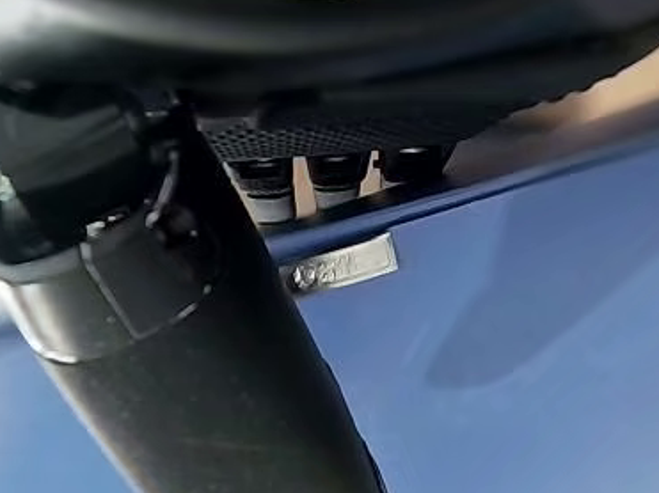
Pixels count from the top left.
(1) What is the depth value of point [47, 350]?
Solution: 5.7 centimeters
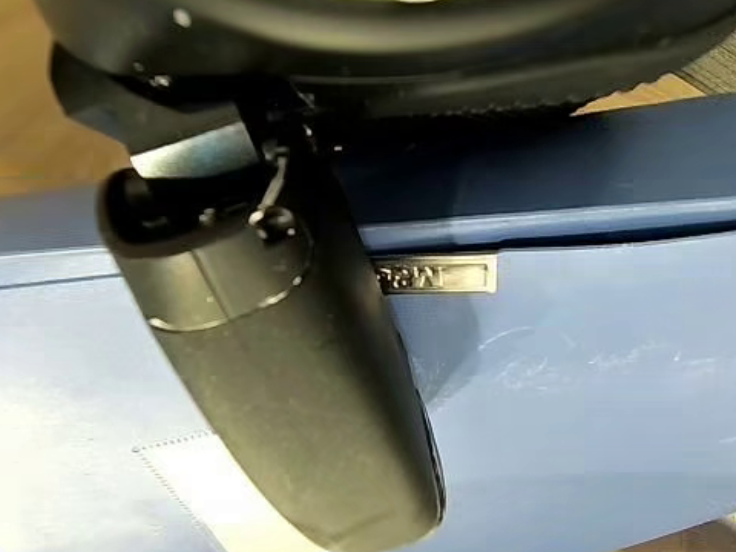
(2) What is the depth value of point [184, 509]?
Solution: 14.3 centimeters
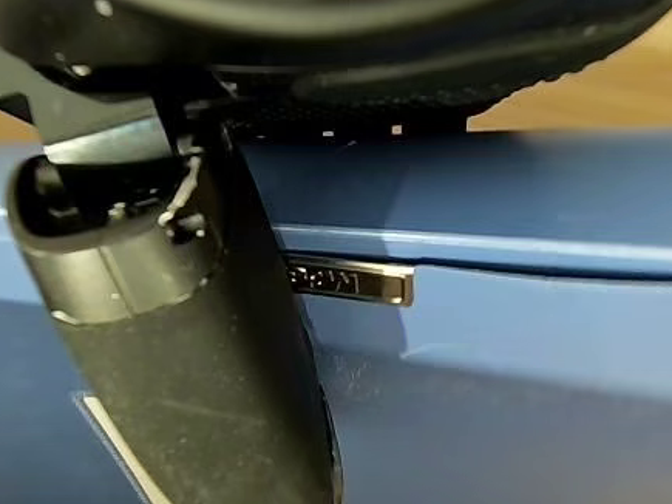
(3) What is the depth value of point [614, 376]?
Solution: 8.5 centimeters
